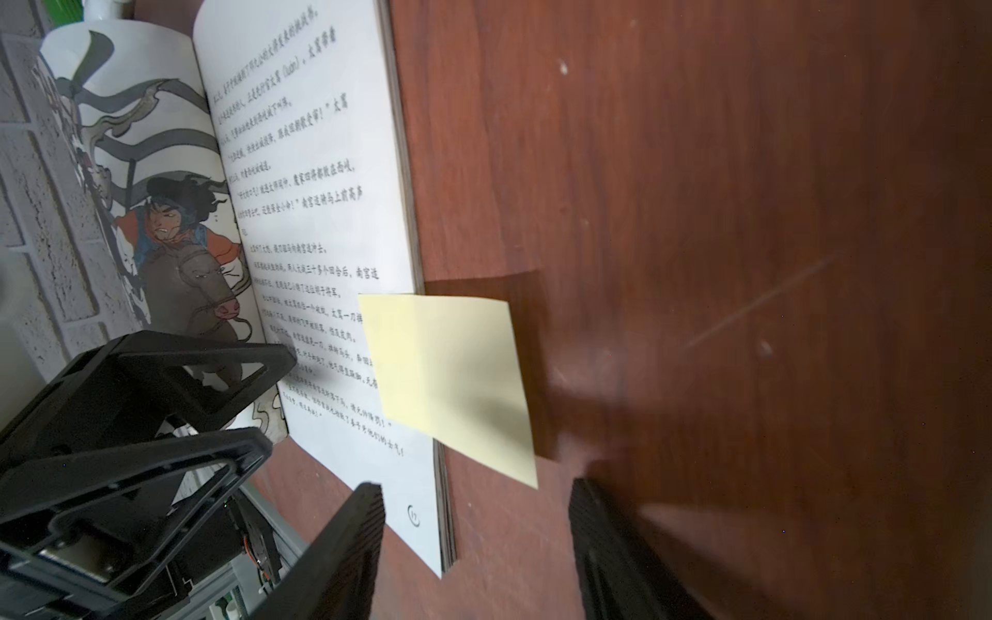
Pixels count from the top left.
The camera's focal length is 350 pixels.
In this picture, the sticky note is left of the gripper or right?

Left

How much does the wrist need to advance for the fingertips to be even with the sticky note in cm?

3.2 centimetres

